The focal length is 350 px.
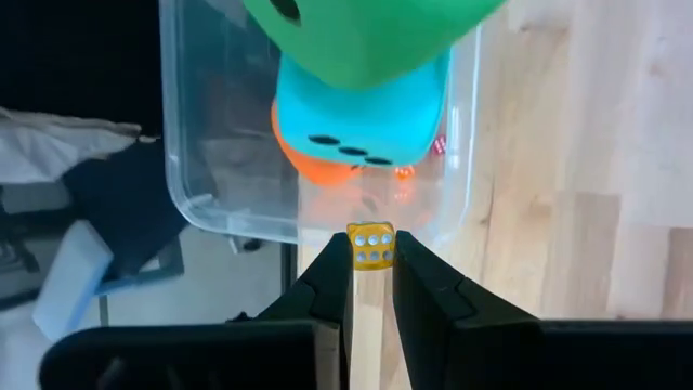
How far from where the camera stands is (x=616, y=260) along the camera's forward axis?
26.3 centimetres

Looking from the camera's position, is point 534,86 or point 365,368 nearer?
point 534,86

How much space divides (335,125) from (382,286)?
0.219 meters

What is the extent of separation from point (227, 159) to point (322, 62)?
15.7cm

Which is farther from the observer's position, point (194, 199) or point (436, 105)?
point (194, 199)

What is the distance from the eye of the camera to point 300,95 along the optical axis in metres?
0.167

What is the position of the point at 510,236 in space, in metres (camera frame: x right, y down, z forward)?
(0.138, 0.036, 0.292)

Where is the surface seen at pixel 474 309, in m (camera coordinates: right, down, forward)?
(0.023, 0.020, 0.062)

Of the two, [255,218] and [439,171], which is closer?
[255,218]

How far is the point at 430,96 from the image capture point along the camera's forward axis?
0.536 ft

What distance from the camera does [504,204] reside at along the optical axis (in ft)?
0.957

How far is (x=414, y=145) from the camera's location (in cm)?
17.2

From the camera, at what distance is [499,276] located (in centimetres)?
29.9

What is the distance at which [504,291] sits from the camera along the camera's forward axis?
0.980ft

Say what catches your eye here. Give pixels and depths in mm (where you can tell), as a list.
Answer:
- clear tub (217, 206)
- small yellow die (369, 246): 104 mm

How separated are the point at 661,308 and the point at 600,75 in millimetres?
176

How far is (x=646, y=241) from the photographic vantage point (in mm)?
255

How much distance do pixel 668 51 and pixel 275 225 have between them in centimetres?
28.8
